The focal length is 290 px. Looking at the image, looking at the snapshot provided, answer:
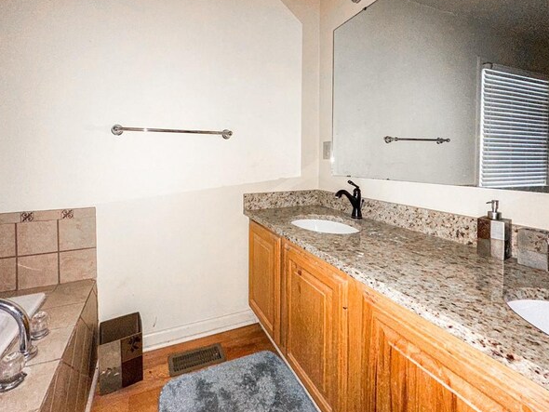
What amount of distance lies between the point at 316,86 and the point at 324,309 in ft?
5.39

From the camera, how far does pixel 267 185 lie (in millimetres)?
2016

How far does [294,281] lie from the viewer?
4.36 ft

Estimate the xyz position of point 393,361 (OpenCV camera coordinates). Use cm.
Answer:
(32, 42, 77)

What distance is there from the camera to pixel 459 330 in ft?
1.90

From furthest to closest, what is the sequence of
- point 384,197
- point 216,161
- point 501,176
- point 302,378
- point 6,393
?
point 216,161 → point 384,197 → point 302,378 → point 501,176 → point 6,393

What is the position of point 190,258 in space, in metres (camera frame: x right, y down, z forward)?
(-0.54, 0.34, 1.84)

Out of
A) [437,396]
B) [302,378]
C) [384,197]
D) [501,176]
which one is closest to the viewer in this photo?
[437,396]

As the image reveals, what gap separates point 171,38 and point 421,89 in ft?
4.69

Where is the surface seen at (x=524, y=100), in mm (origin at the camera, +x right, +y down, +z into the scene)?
(842, -354, 964)

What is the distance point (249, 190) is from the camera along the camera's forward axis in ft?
6.45

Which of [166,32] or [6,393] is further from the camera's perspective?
[166,32]

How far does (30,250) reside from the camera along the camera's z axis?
1489mm

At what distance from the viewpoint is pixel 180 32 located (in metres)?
1.73

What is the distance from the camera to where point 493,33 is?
105cm

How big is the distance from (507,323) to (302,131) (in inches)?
68.5

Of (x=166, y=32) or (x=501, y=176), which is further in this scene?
(x=166, y=32)

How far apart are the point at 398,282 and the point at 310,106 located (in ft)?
5.32

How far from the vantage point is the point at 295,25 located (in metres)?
2.03

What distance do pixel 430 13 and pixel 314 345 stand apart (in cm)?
156

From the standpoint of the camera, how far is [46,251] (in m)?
1.52

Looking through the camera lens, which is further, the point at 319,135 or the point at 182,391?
the point at 319,135

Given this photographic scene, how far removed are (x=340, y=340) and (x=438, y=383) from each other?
0.38 meters
